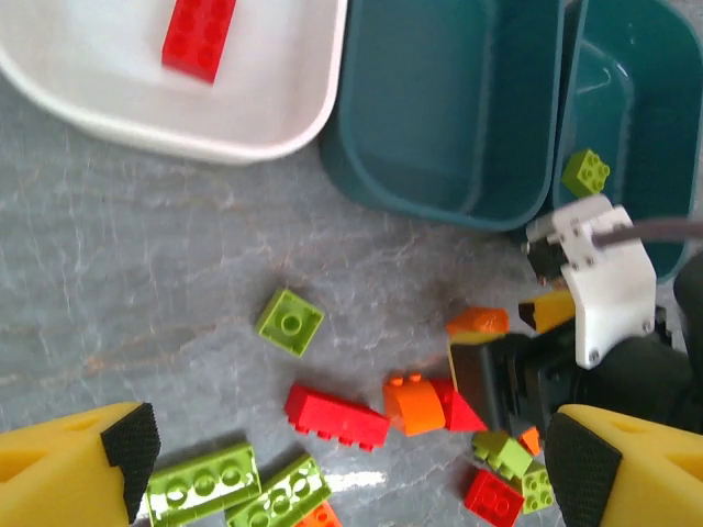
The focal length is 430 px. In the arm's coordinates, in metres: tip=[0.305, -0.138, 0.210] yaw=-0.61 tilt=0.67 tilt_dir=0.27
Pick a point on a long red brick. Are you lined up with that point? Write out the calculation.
Long red brick: at (336, 415)
Going straight down, the gripper lands at: (213, 334)
Error right in the picture ≈ 0.070 m
Error up in the picture ≈ -0.051 m
Picture right, in the arm's axes = (cos(yaw), sin(yaw)) = (cos(-0.61), sin(-0.61)) = (0.820, -0.573)
Picture up, in the arm's axes = (-sin(yaw), cos(yaw)) = (0.573, 0.820)
Move = error right × picture right + error up × picture up = 0.070 × (0.820, -0.573) + (-0.051) × (0.573, 0.820) = (0.028, -0.082) m
Goal = tip + move = (0.305, -0.138) + (0.028, -0.082) = (0.333, -0.220) m
Length of the move = √(0.028² + (-0.082)²) = 0.087 m
Lined up (within 0.02 m)? 0.087 ≥ 0.02, so no
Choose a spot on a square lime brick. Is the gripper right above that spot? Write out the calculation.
Square lime brick: at (290, 322)
Going straight down, the gripper lands at: (213, 334)
Error right in the picture ≈ 0.045 m
Error up in the picture ≈ 0.007 m
Picture right, in the arm's axes = (cos(yaw), sin(yaw)) = (cos(-0.61), sin(-0.61)) = (0.820, -0.573)
Picture up, in the arm's axes = (-sin(yaw), cos(yaw)) = (0.573, 0.820)
Move = error right × picture right + error up × picture up = 0.045 × (0.820, -0.573) + 0.007 × (0.573, 0.820) = (0.041, -0.020) m
Goal = tip + move = (0.305, -0.138) + (0.041, -0.020) = (0.346, -0.158) m
Length of the move = √(0.041² + (-0.020)²) = 0.046 m
Lined up (within 0.02 m)? 0.046 ≥ 0.02, so no
